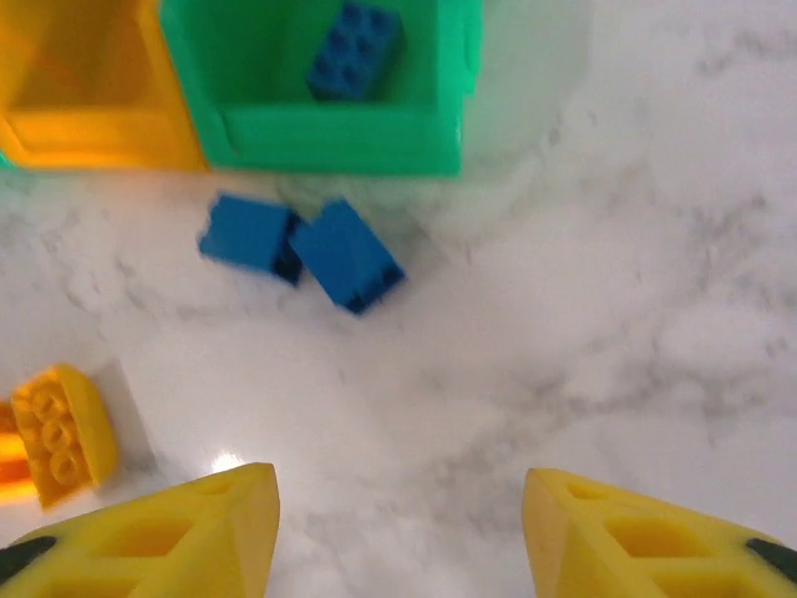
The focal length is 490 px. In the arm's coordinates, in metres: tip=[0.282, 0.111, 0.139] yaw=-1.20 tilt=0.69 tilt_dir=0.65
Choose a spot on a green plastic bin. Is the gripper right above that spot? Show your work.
Green plastic bin: pixel (242, 52)
Spot straight below the gripper: (467, 448)
Gap right in the image ≈ -0.099 m
Gap up in the image ≈ 0.186 m
Image right, in the arm's axes = (cos(yaw), sin(yaw)) = (cos(-1.20), sin(-1.20)) = (0.362, -0.932)
Image up, in the arm's axes = (-sin(yaw), cos(yaw)) = (0.932, 0.362)
Move = gap right · image right + gap up · image up = -0.099 · (0.362, -0.932) + 0.186 · (0.932, 0.362) = (0.138, 0.160) m
New position = tip + move = (0.282, 0.111) + (0.138, 0.160) = (0.420, 0.271) m
Distance to move = √(0.138² + 0.160²) = 0.211 m
Lined up (within 0.02 m)? 0.211 ≥ 0.02, so no
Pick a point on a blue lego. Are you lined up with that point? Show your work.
Blue lego: pixel (339, 248)
Spot straight below the gripper: (467, 448)
Gap right in the image ≈ -0.048 m
Gap up in the image ≈ 0.083 m
Image right, in the arm's axes = (cos(yaw), sin(yaw)) = (cos(-1.20), sin(-1.20)) = (0.362, -0.932)
Image up, in the arm's axes = (-sin(yaw), cos(yaw)) = (0.932, 0.362)
Move = gap right · image right + gap up · image up = -0.048 · (0.362, -0.932) + 0.083 · (0.932, 0.362) = (0.060, 0.075) m
New position = tip + move = (0.282, 0.111) + (0.060, 0.075) = (0.342, 0.186) m
Distance to move = √(0.060² + 0.075²) = 0.096 m
Lined up (within 0.02 m)? 0.096 ≥ 0.02, so no
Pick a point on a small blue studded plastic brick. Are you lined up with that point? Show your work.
Small blue studded plastic brick: pixel (358, 52)
Spot straight below the gripper: (467, 448)
Gap right in the image ≈ -0.045 m
Gap up in the image ≈ 0.186 m
Image right, in the arm's axes = (cos(yaw), sin(yaw)) = (cos(-1.20), sin(-1.20)) = (0.362, -0.932)
Image up, in the arm's axes = (-sin(yaw), cos(yaw)) = (0.932, 0.362)
Move = gap right · image right + gap up · image up = -0.045 · (0.362, -0.932) + 0.186 · (0.932, 0.362) = (0.157, 0.109) m
New position = tip + move = (0.282, 0.111) + (0.157, 0.109) = (0.439, 0.220) m
Distance to move = √(0.157² + 0.109²) = 0.191 m
Lined up (within 0.02 m)? 0.191 ≥ 0.02, so no
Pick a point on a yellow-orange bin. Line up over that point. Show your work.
Yellow-orange bin: pixel (90, 90)
Spot straight below the gripper: (467, 448)
Gap right in the image ≈ -0.218 m
Gap up in the image ≈ 0.204 m
Image right, in the arm's axes = (cos(yaw), sin(yaw)) = (cos(-1.20), sin(-1.20)) = (0.362, -0.932)
Image up, in the arm's axes = (-sin(yaw), cos(yaw)) = (0.932, 0.362)
Move = gap right · image right + gap up · image up = -0.218 · (0.362, -0.932) + 0.204 · (0.932, 0.362) = (0.111, 0.277) m
New position = tip + move = (0.282, 0.111) + (0.111, 0.277) = (0.393, 0.388) m
Distance to move = √(0.111² + 0.277²) = 0.298 m
Lined up to begin with (within 0.02 m)? 0.298 ≥ 0.02, so no
